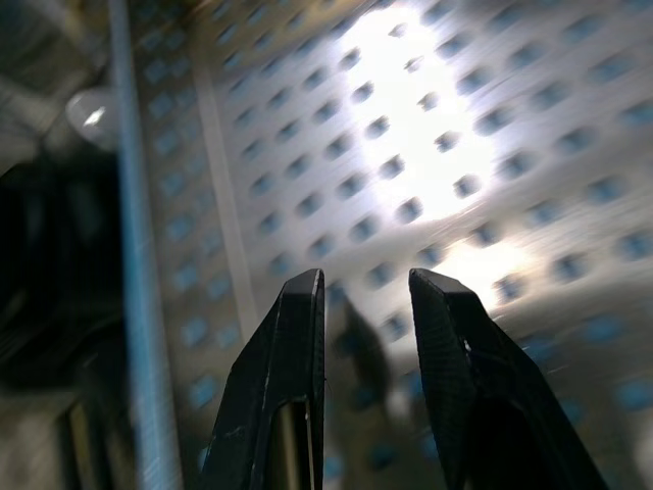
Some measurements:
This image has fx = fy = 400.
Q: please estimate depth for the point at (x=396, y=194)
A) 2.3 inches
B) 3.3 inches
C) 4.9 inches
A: C
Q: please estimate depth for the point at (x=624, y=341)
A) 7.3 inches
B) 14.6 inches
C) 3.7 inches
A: C
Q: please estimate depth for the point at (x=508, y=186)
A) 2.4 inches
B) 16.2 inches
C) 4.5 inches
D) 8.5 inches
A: C
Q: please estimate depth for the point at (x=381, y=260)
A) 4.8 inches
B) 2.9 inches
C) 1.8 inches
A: A
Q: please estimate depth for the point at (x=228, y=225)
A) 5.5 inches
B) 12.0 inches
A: A
